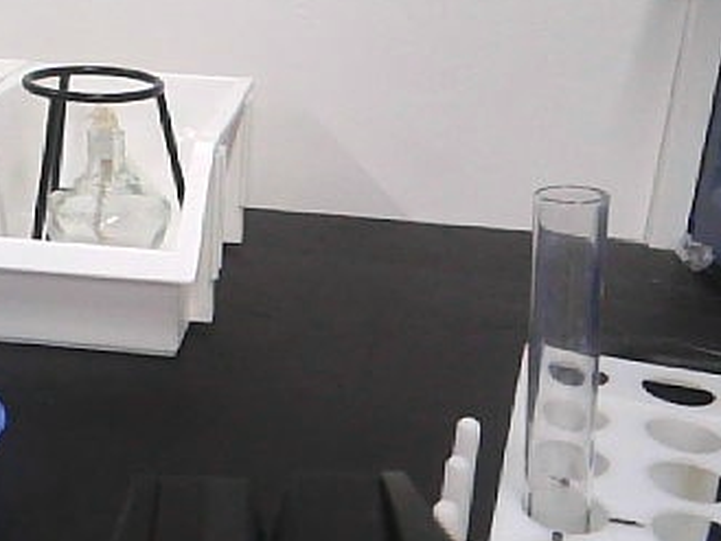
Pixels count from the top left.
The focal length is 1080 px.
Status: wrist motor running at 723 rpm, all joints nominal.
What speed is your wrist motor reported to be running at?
The wrist motor is reported to be running at 723 rpm.
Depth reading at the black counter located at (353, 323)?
About 63.1 cm
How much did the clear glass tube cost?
I can't tell its price from a photo.
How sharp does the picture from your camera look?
Slightly soft and grainy
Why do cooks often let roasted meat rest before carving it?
Resting helps the meat keep more of its juices when it is cut.
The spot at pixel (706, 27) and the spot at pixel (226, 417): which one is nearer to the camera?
The spot at pixel (226, 417)
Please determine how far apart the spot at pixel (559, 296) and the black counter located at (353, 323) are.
About 36.0 cm
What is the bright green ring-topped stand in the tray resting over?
The ring-topped stand is black, not green, and it stands over a small clear glass bottle.
